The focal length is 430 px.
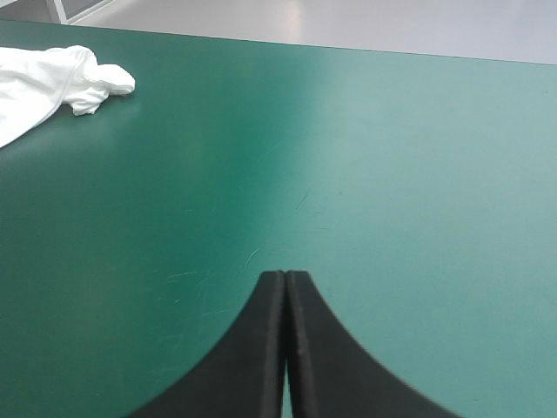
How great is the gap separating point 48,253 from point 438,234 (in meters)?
0.34

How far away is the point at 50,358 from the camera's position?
29.3cm

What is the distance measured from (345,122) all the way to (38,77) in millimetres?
408

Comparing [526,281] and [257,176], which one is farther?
[257,176]

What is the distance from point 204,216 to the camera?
15.87 inches

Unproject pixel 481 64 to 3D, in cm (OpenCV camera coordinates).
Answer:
(31.7, -19.4, 67.5)

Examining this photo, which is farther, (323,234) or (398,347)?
(323,234)

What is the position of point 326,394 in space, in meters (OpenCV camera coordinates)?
(0.007, 0.031, 0.064)

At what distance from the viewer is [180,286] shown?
33.9cm

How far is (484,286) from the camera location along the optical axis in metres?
0.34

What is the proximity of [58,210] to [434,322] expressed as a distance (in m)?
0.34

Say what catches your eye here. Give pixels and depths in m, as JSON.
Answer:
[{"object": "T-shirt", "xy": [51, 83], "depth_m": 0.574}]

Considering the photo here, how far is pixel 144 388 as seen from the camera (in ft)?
0.91

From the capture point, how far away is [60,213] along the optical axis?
16.03 inches

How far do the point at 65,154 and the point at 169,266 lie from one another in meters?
0.22

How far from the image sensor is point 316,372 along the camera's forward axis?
7.2 centimetres

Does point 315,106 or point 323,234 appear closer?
point 323,234

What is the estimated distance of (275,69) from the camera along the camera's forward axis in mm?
666
